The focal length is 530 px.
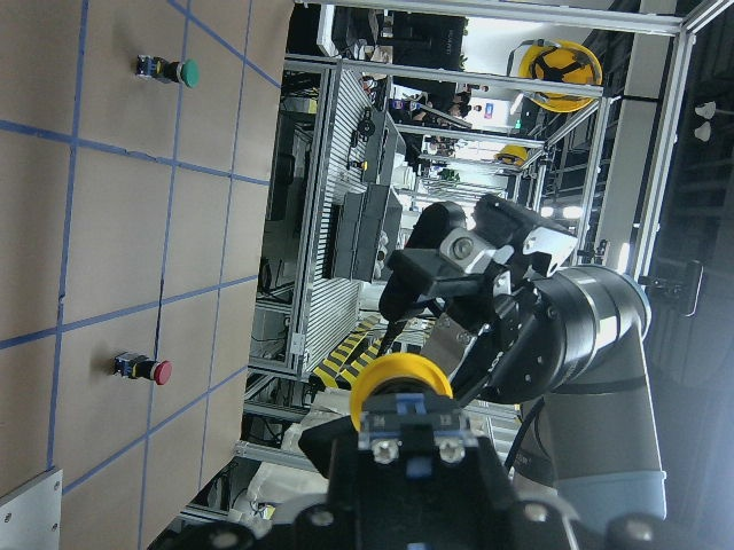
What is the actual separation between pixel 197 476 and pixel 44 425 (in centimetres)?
58.1

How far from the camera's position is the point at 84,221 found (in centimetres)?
69.7

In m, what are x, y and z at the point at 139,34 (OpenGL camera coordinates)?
(-0.325, 0.341, -0.746)

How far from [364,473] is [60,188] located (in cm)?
65.2

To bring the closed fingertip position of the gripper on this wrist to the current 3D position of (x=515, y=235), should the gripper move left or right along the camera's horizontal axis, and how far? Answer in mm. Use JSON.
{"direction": "right", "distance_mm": 44}

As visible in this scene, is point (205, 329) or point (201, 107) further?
point (205, 329)

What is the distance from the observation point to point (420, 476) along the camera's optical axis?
5.32 inches

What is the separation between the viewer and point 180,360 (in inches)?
40.52

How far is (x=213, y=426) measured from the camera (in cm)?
124.9

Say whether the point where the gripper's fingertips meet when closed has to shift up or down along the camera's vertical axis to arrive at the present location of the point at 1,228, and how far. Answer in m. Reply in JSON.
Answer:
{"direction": "up", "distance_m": 0.110}

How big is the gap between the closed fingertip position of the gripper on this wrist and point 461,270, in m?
0.07

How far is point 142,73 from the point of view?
75.7cm

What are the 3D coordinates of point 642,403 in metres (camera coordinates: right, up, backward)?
(0.193, -0.090, -0.376)

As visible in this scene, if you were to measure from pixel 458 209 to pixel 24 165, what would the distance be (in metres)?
0.52

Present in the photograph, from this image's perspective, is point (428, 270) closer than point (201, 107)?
Yes

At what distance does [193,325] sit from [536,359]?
90.4 cm

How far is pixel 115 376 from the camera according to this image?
82.5 cm

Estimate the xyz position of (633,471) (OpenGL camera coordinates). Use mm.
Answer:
(181, -134, -366)

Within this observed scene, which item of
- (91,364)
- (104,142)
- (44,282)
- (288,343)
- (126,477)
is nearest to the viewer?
(44,282)

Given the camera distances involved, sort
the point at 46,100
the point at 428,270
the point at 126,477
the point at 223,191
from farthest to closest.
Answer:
the point at 223,191
the point at 126,477
the point at 46,100
the point at 428,270

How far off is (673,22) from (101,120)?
3.976 feet

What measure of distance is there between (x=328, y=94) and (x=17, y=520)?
1.60m

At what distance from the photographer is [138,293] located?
0.85 m

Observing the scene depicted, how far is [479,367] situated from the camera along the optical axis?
249 millimetres

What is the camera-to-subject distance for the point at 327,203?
2.03 metres

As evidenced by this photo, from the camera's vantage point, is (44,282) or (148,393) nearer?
(44,282)

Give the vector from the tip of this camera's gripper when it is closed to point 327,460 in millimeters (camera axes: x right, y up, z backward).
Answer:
(-30, -16, -53)
